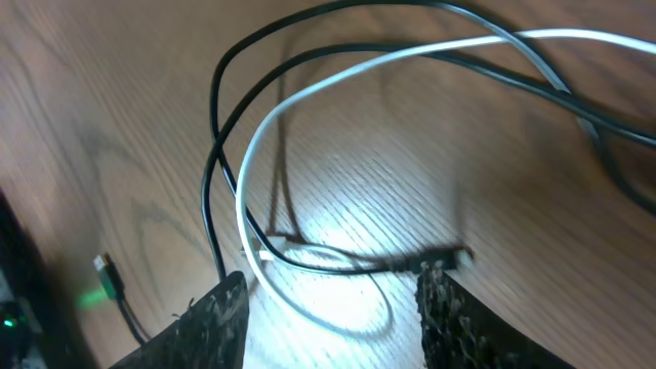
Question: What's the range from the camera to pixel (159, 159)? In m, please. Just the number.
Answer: 0.26

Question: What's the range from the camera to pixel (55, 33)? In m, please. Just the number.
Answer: 0.33

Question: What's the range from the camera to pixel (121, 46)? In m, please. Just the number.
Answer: 0.28

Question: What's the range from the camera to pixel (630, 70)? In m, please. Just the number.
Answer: 0.13

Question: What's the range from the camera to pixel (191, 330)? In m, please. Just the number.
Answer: 0.06

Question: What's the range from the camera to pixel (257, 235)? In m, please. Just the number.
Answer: 0.21

